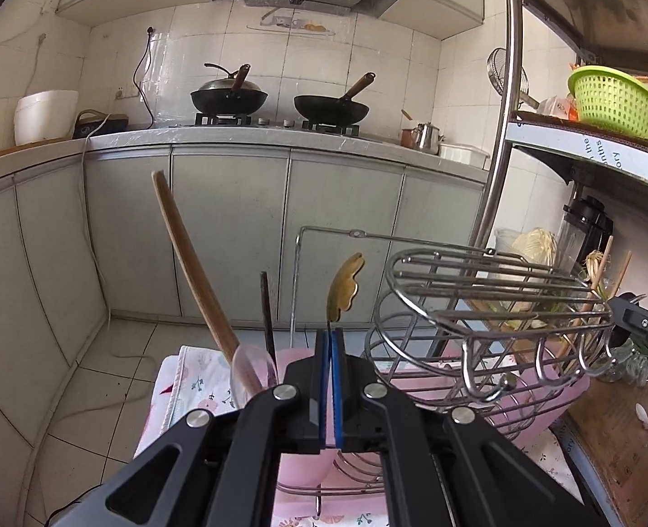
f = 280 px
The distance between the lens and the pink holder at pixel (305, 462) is 13 centimetres.
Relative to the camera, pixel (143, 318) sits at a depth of 99 centimetres.
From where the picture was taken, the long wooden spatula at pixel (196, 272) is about 10 centimetres away.
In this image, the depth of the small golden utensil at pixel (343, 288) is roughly 13 centimetres.
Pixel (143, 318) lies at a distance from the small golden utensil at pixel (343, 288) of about 118 centimetres.
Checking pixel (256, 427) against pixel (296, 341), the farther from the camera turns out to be pixel (296, 341).
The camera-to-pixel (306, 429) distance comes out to 7 centimetres.
